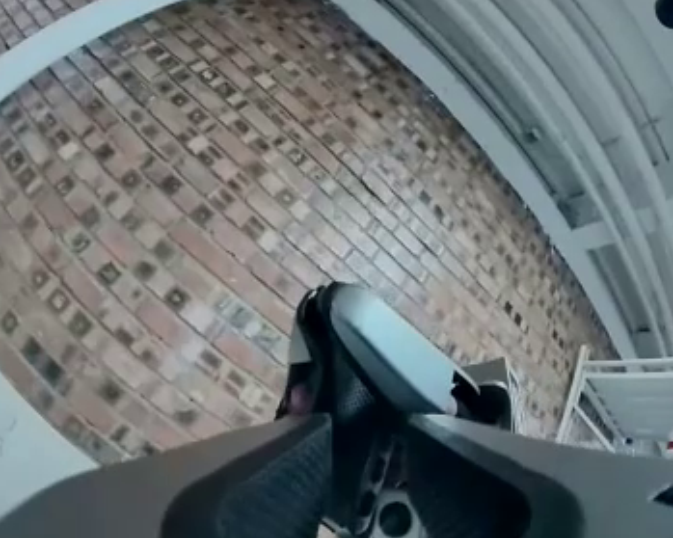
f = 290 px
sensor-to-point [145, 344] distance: 59.4 centimeters
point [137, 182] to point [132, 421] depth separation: 10.4 centimeters
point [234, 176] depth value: 75.0 centimeters
